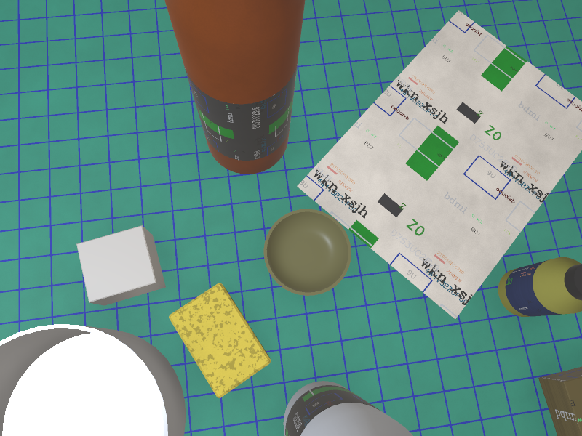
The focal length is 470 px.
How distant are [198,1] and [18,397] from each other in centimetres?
38.5

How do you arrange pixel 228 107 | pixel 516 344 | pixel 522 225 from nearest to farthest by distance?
pixel 228 107 < pixel 516 344 < pixel 522 225

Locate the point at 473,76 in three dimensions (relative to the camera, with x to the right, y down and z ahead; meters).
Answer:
(0.211, -0.163, 0.539)

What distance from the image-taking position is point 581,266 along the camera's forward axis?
0.38m

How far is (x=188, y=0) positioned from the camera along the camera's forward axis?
0.855 feet

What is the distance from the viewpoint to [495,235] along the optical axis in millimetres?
494

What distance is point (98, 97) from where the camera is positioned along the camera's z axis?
1.666 ft

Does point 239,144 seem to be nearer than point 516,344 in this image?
Yes

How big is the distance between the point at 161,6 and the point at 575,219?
0.52 meters

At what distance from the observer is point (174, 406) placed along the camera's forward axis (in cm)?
38.3

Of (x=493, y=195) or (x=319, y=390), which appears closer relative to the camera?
(x=319, y=390)

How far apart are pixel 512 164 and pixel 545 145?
0.152 ft

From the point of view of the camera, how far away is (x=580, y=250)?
0.49m

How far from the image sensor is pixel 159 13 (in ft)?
1.76

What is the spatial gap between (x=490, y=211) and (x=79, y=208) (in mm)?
429

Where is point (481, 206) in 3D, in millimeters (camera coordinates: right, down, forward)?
(203, -13, 501)

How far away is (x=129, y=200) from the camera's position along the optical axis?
18.97 inches
